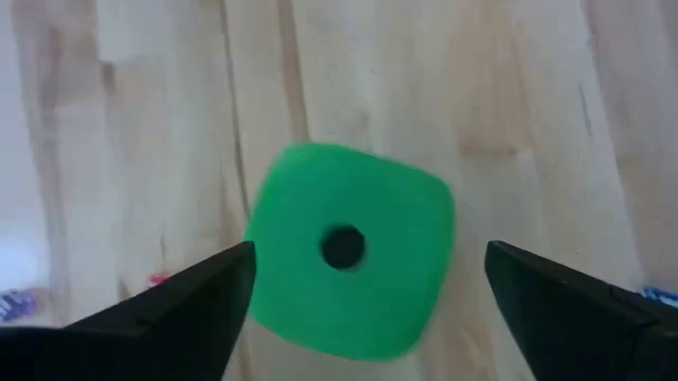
> To bring the camera into contact with one of the tiny purple die near (17, 301) or the green die near (352, 227), which needs less travel? Answer in JSON.
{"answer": "the green die"}
> A shout from the camera bounces off each object. Which of the tiny purple die near (17, 301) or the green die near (352, 227) sends its echo back quicker? Answer in JSON.
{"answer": "the green die"}
> To look directly at the tiny purple die near (17, 301), should a person facing the camera head-on turn left or right? Answer in JSON.
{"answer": "right"}
